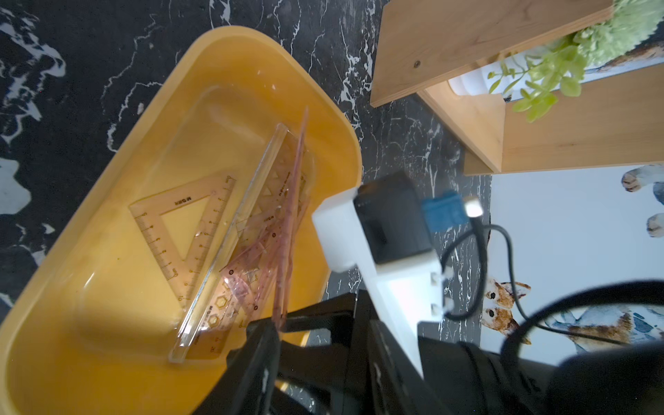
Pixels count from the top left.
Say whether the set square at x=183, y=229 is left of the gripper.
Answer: Yes.
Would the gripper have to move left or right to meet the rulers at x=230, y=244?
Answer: Left.
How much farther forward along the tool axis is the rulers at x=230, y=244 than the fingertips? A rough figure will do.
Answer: ~0.11 m.
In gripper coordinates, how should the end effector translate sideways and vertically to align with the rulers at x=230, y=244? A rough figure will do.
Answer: Left 0.08 m, down 0.04 m.
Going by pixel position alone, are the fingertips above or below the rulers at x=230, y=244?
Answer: Below.
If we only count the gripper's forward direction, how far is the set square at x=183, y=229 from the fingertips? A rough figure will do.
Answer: ~0.09 m.
